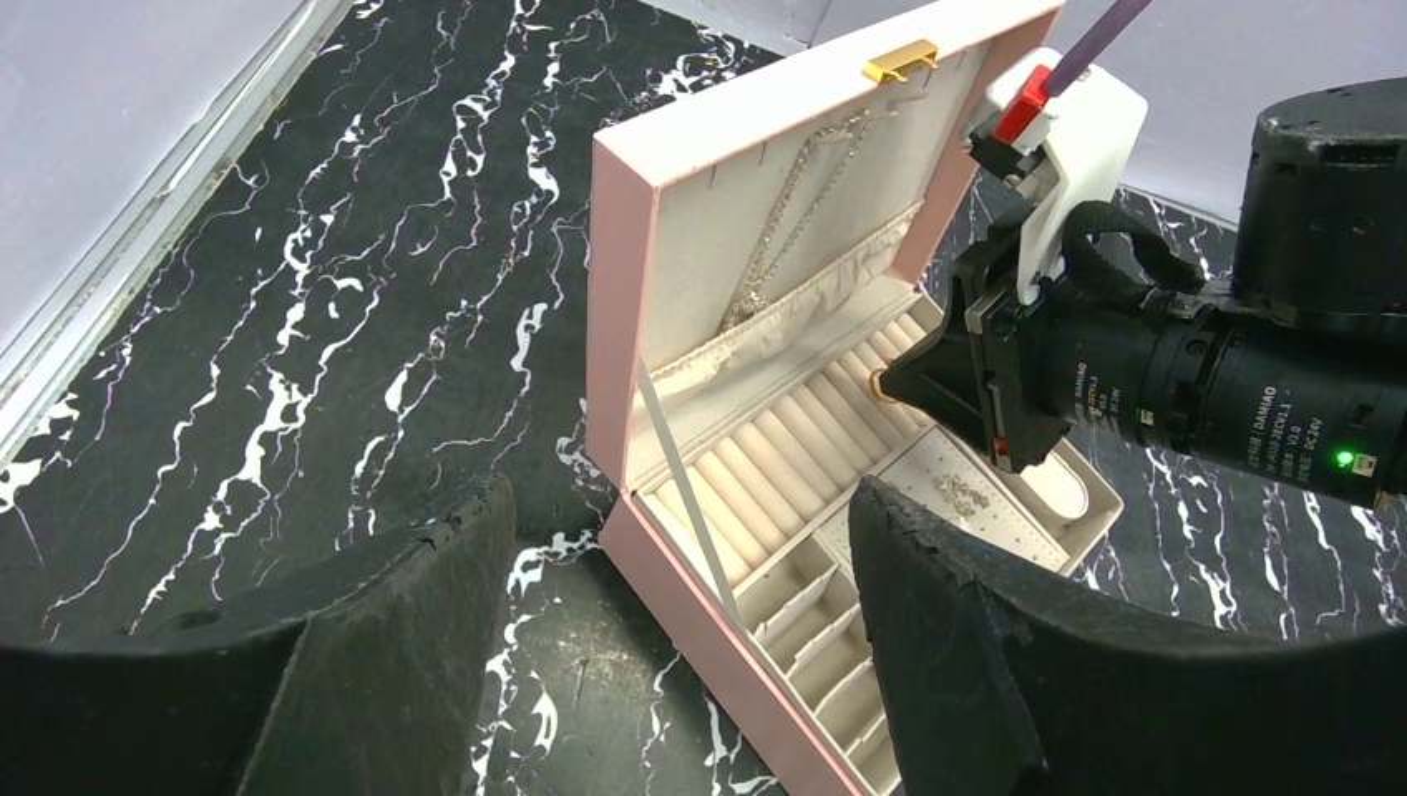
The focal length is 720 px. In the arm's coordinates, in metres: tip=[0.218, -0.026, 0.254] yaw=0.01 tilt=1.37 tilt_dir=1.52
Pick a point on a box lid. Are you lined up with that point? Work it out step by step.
Box lid: at (778, 189)
Where the gripper would land if lowered straight down: (561, 660)
Gap right in the picture ≈ 0.052 m
Gap up in the picture ≈ 0.149 m
Picture right, in the arm's axes = (cos(yaw), sin(yaw)) = (cos(0.01), sin(0.01)) = (1.000, 0.010)
Picture up, in the arm's axes = (-sin(yaw), cos(yaw)) = (-0.010, 1.000)
Move = gap right × picture right + gap up × picture up = 0.052 × (1.000, 0.010) + 0.149 × (-0.010, 1.000) = (0.051, 0.150) m
New position = tip + move = (0.218, -0.026) + (0.051, 0.150) = (0.269, 0.124) m
Length of the move = √(0.051² + 0.150²) = 0.158 m
Lined up (within 0.02 m)? 0.158 ≥ 0.02, so no
